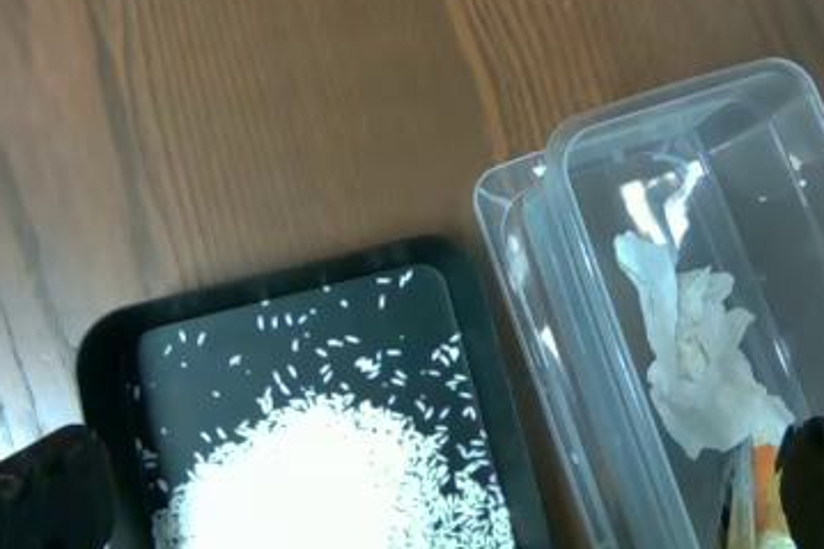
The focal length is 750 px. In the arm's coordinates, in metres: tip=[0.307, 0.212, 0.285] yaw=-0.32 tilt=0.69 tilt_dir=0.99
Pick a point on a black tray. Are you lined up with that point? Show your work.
Black tray: pixel (122, 368)
Going straight down, the gripper lands at: (319, 380)
Offset right in the image ≈ -0.095 m
Offset up in the image ≈ 0.005 m
Image right, in the arm's axes = (cos(yaw), sin(yaw)) = (cos(-0.32), sin(-0.32)) = (0.949, -0.315)
Image up, in the arm's axes = (-sin(yaw), cos(yaw)) = (0.315, 0.949)
Move = offset right × image right + offset up × image up = -0.095 × (0.949, -0.315) + 0.005 × (0.315, 0.949) = (-0.089, 0.035) m
Target = tip + move = (0.307, 0.212) + (-0.089, 0.035) = (0.218, 0.247) m
Length of the move = √((-0.089)² + 0.035²) = 0.096 m
Lined up (within 0.02 m)? 0.096 ≥ 0.02, so no
